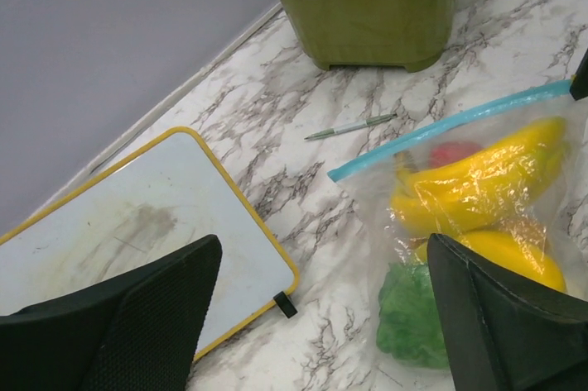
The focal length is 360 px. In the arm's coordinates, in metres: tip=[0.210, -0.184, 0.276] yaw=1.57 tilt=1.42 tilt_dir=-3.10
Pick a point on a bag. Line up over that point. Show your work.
Bag: at (468, 180)
Spot straight below the gripper: (382, 330)
Offset right in the image ≈ 0.089 m
Offset up in the image ≈ 0.113 m
Image right, in the arm's axes = (cos(yaw), sin(yaw)) = (cos(1.57), sin(1.57)) = (0.001, 1.000)
Image up, in the arm's axes = (-sin(yaw), cos(yaw)) = (-1.000, 0.001)
Move = offset right × image right + offset up × image up = 0.089 × (0.001, 1.000) + 0.113 × (-1.000, 0.001) = (-0.113, 0.089) m
New position = tip + move = (0.210, -0.184) + (-0.113, 0.089) = (0.097, -0.095) m
Distance to move = √((-0.113)² + 0.089²) = 0.144 m
Lined up before moving (within 0.02 m)? 0.144 ≥ 0.02, so no
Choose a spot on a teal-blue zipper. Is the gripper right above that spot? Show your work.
Teal-blue zipper: at (543, 92)
Spot straight below the gripper: (382, 330)
Offset right in the image ≈ 0.163 m
Offset up in the image ≈ 0.179 m
Image right, in the arm's axes = (cos(yaw), sin(yaw)) = (cos(1.57), sin(1.57)) = (0.001, 1.000)
Image up, in the arm's axes = (-sin(yaw), cos(yaw)) = (-1.000, 0.001)
Move = offset right × image right + offset up × image up = 0.163 × (0.001, 1.000) + 0.179 × (-1.000, 0.001) = (-0.179, 0.163) m
New position = tip + move = (0.210, -0.184) + (-0.179, 0.163) = (0.031, -0.021) m
Distance to move = √((-0.179)² + 0.163²) = 0.242 m
Lined up (within 0.02 m)? 0.242 ≥ 0.02, so no
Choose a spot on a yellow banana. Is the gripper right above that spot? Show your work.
Yellow banana: at (541, 135)
Spot straight below the gripper: (382, 330)
Offset right in the image ≈ 0.155 m
Offset up in the image ≈ 0.144 m
Image right, in the arm's axes = (cos(yaw), sin(yaw)) = (cos(1.57), sin(1.57)) = (0.001, 1.000)
Image up, in the arm's axes = (-sin(yaw), cos(yaw)) = (-1.000, 0.001)
Move = offset right × image right + offset up × image up = 0.155 × (0.001, 1.000) + 0.144 × (-1.000, 0.001) = (-0.144, 0.155) m
New position = tip + move = (0.210, -0.184) + (-0.144, 0.155) = (0.066, -0.029) m
Distance to move = √((-0.144)² + 0.155²) = 0.212 m
Lined up (within 0.02 m)? 0.212 ≥ 0.02, so no
